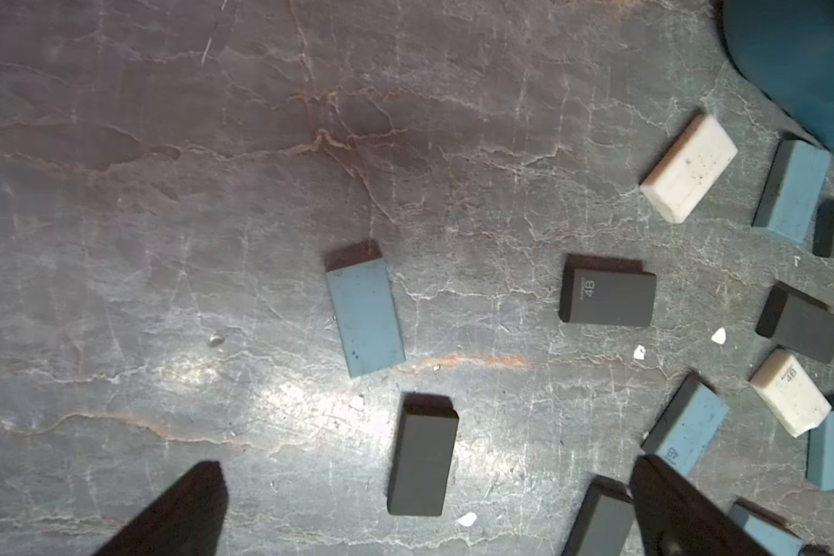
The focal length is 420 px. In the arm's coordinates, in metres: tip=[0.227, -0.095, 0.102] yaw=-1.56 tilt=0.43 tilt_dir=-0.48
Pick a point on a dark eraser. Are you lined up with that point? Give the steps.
Dark eraser: pixel (602, 525)
Spot straight below the gripper: (387, 353)
Gap right in the image ≈ 0.108 m
Gap up in the image ≈ -0.092 m
Image right, in the arm's axes = (cos(yaw), sin(yaw)) = (cos(-1.56), sin(-1.56)) = (0.011, -1.000)
Image up, in the arm's axes = (-sin(yaw), cos(yaw)) = (1.000, 0.011)
Move = gap right · image right + gap up · image up = 0.108 · (0.011, -1.000) + (-0.092) · (1.000, 0.011) = (-0.091, -0.109) m
New position = tip + move = (0.227, -0.095) + (-0.091, -0.109) = (0.136, -0.204) m
Length of the move = √((-0.091)² + (-0.109)²) = 0.142 m
Lined up (within 0.02 m)? 0.142 ≥ 0.02, so no
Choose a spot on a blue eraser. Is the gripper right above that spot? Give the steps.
Blue eraser: pixel (693, 417)
Spot straight below the gripper: (387, 353)
Gap right in the image ≈ 0.157 m
Gap up in the image ≈ -0.045 m
Image right, in the arm's axes = (cos(yaw), sin(yaw)) = (cos(-1.56), sin(-1.56)) = (0.011, -1.000)
Image up, in the arm's axes = (-sin(yaw), cos(yaw)) = (1.000, 0.011)
Move = gap right · image right + gap up · image up = 0.157 · (0.011, -1.000) + (-0.045) · (1.000, 0.011) = (-0.043, -0.157) m
New position = tip + move = (0.227, -0.095) + (-0.043, -0.157) = (0.184, -0.252) m
Length of the move = √((-0.043)² + (-0.157)²) = 0.163 m
Lined up (within 0.02 m)? 0.163 ≥ 0.02, so no
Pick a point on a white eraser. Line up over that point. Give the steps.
White eraser: pixel (693, 164)
Spot straight below the gripper: (387, 353)
Gap right in the image ≈ 0.147 m
Gap up in the image ≈ 0.075 m
Image right, in the arm's axes = (cos(yaw), sin(yaw)) = (cos(-1.56), sin(-1.56)) = (0.011, -1.000)
Image up, in the arm's axes = (-sin(yaw), cos(yaw)) = (1.000, 0.011)
Move = gap right · image right + gap up · image up = 0.147 · (0.011, -1.000) + 0.075 · (1.000, 0.011) = (0.077, -0.146) m
New position = tip + move = (0.227, -0.095) + (0.077, -0.146) = (0.304, -0.241) m
Length of the move = √(0.077² + (-0.146)²) = 0.165 m
Already lined up (within 0.02 m)? 0.165 ≥ 0.02, so no
